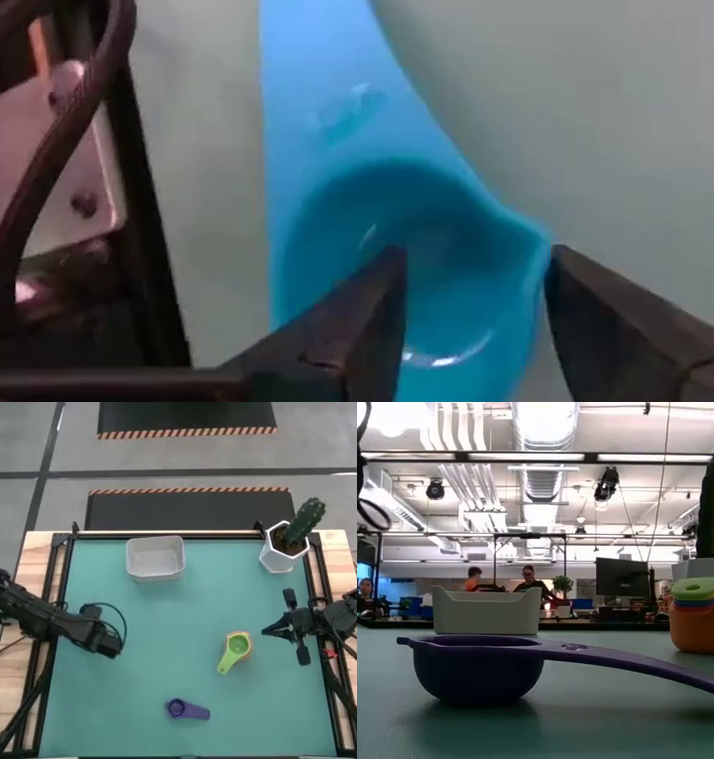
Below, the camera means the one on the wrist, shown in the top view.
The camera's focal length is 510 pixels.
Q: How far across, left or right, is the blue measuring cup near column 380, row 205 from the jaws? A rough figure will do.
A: It's 1 inch to the left.
